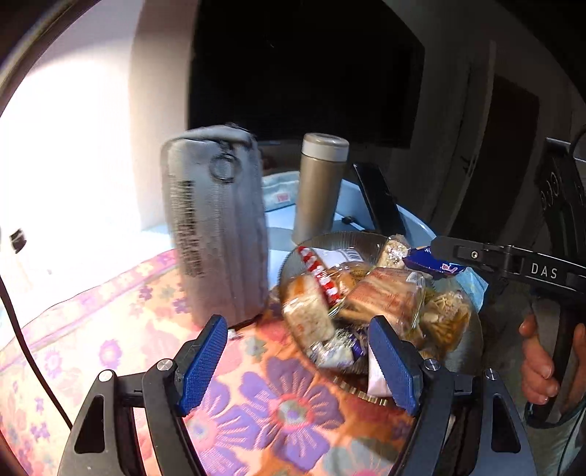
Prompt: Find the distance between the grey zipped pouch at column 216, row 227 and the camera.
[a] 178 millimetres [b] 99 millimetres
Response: a

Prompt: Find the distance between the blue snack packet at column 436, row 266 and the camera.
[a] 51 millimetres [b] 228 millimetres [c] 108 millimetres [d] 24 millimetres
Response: b

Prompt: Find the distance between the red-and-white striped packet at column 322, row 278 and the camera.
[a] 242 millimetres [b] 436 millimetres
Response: a

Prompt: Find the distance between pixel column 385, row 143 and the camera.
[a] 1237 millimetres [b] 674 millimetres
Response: b

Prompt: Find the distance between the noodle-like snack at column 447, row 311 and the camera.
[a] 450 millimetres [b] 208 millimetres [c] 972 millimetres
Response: b

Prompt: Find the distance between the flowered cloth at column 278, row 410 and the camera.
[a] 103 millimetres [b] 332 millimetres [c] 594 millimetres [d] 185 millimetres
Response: d

